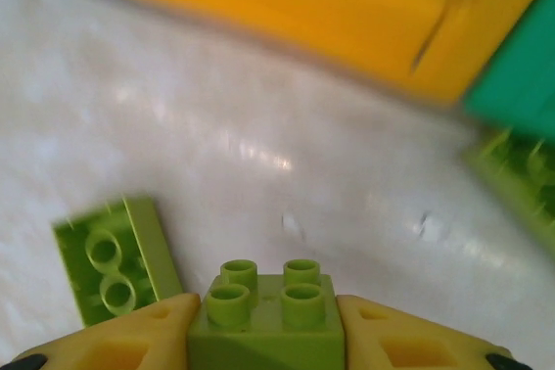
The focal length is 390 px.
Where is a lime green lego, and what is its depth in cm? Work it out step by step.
Location: (267, 336)
Edges: (189, 330), (343, 330)
Size in pixels = 343 - 189 = 154 px
Actual size: about 3.0 cm
Distance from the camera = focal length * actual size / size in pixels = 390 * 3.0 / 154 = 7.6 cm
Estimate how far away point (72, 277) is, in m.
0.14
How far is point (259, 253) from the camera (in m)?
0.15
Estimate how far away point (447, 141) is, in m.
0.14
